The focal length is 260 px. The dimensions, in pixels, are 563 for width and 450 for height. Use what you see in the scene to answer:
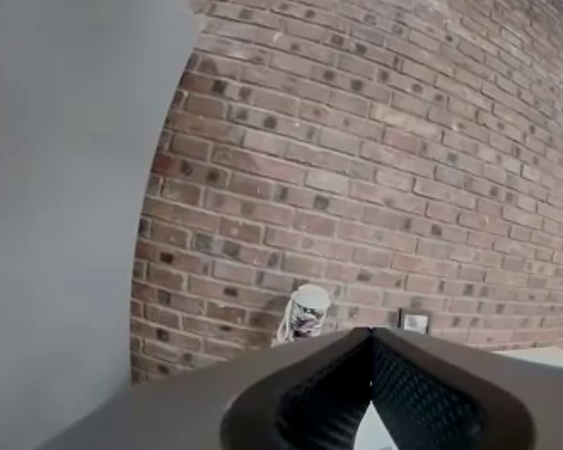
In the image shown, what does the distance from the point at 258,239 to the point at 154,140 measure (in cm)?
33.9

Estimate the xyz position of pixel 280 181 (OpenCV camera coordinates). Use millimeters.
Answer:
(-4, -110, 662)

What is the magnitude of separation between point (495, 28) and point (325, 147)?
0.81 m

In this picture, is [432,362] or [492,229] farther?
[492,229]

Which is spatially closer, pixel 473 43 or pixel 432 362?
pixel 432 362

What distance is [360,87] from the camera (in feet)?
2.04

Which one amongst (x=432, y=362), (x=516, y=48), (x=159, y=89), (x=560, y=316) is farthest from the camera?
(x=560, y=316)

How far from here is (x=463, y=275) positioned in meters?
0.66

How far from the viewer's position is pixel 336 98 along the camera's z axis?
0.63 metres

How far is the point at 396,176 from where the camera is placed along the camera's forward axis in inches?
25.33

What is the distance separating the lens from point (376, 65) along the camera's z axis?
2.010ft

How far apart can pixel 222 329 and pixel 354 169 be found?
0.56 metres

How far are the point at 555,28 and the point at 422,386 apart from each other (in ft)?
4.98

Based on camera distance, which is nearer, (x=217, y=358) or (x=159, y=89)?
(x=159, y=89)

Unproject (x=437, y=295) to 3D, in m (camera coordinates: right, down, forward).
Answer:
(0.460, 0.228, 0.674)

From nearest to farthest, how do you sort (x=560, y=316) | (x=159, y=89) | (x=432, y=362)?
(x=432, y=362) < (x=159, y=89) < (x=560, y=316)

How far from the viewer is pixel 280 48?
2.046 ft

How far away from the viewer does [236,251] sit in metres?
0.69

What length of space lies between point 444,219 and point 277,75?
62.4cm

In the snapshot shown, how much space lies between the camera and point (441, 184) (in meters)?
0.64

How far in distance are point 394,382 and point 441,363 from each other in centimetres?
2.5

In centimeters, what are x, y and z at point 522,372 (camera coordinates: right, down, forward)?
(6.8, 4.8, 5.0)

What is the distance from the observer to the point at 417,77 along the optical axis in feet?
1.99
